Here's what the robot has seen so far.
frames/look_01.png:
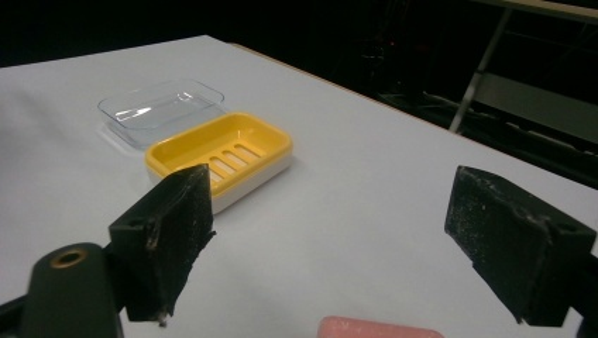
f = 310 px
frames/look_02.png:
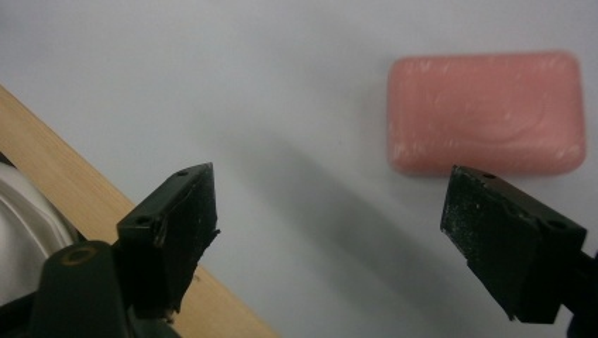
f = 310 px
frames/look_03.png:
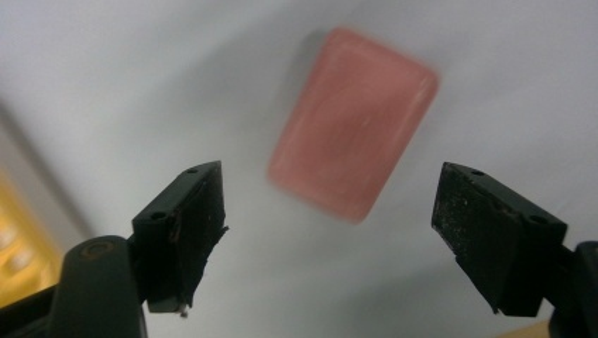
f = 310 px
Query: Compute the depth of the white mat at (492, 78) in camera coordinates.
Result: 14.5cm
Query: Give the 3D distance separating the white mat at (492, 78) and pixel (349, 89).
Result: 7.5cm
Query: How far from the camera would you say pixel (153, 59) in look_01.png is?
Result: 55.6cm
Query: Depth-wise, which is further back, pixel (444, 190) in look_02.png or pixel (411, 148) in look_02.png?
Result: pixel (444, 190) in look_02.png
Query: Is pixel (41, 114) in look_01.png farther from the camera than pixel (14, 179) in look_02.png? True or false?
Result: true
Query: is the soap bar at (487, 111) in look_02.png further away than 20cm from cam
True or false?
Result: false
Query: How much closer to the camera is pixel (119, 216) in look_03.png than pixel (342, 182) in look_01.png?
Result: 13.9cm
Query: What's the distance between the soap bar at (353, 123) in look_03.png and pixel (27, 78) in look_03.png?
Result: 19.4cm
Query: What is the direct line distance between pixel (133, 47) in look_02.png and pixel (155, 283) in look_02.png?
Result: 18.8cm
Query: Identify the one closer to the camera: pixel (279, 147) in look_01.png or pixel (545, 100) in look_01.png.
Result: pixel (279, 147) in look_01.png
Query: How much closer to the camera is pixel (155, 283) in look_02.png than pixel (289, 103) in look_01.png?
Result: 40.2cm
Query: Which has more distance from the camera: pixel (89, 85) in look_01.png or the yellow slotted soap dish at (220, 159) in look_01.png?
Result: pixel (89, 85) in look_01.png
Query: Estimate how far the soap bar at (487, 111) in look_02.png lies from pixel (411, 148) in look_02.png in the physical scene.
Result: 3.5cm
